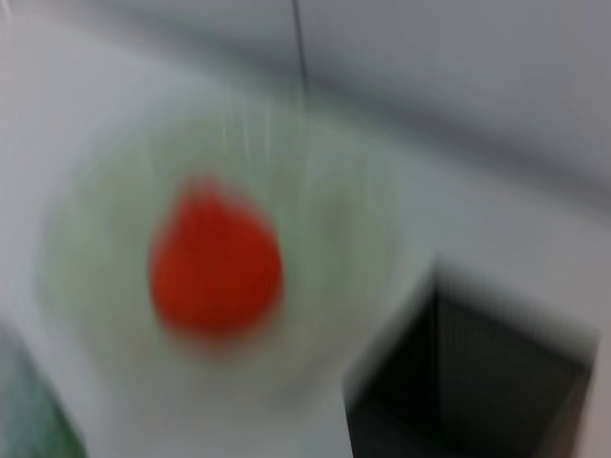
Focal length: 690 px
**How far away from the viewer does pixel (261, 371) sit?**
454 mm.

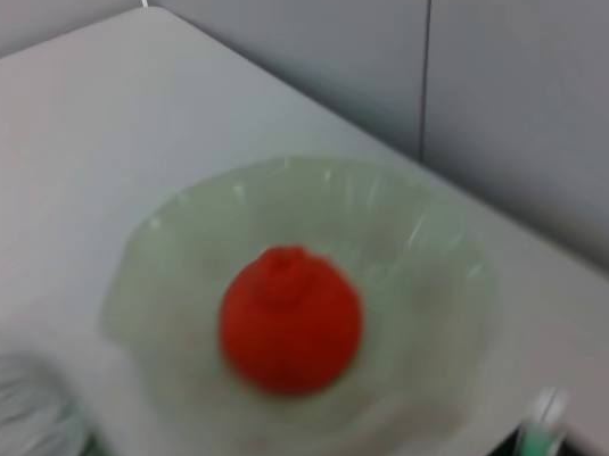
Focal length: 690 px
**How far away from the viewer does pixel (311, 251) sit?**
466 mm.

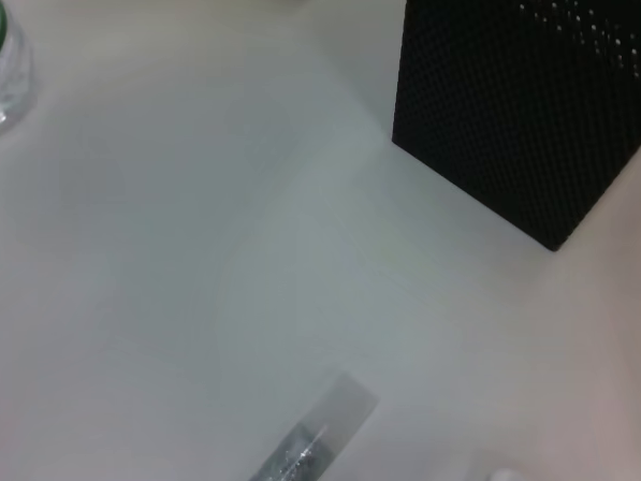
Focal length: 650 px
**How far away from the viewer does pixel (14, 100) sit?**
246 mm.

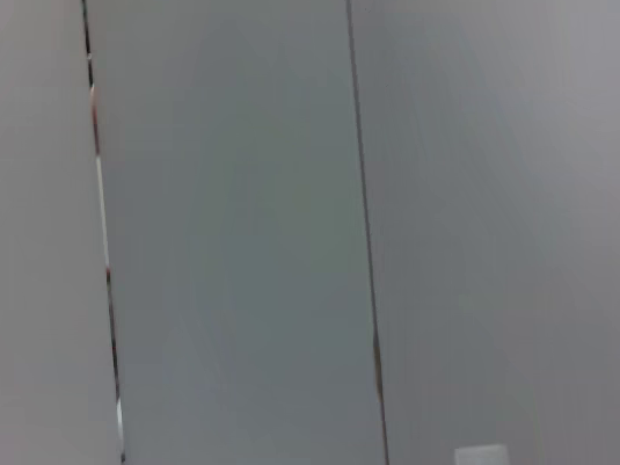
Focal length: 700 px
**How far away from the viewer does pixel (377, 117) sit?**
513 mm.

